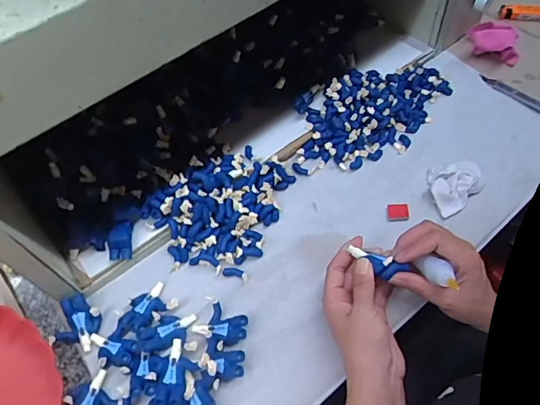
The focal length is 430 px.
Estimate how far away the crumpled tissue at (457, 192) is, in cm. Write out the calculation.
Opposite edges: (430, 193), (481, 175)
True span ≈ 6.2 cm
Apparent span = √((481 − 430)² + (193 − 175)²) = 54 px
Depth = focal length × true span / apparent span = 430 × 6.2 / 54 = 49.4 cm
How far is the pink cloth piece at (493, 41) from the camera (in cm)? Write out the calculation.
Opposite edges: (467, 35), (518, 35)
True span ≈ 7.0 cm
Apparent span = 518 − 467 = 51 px
Depth = focal length × true span / apparent span = 430 × 7.0 / 51 = 59.0 cm
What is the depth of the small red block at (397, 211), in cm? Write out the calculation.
Opposite edges: (386, 212), (409, 212)
True span ≈ 2.6 cm
Apparent span = 409 − 386 = 23 px
Depth = focal length × true span / apparent span = 430 × 2.6 / 23 = 48.6 cm
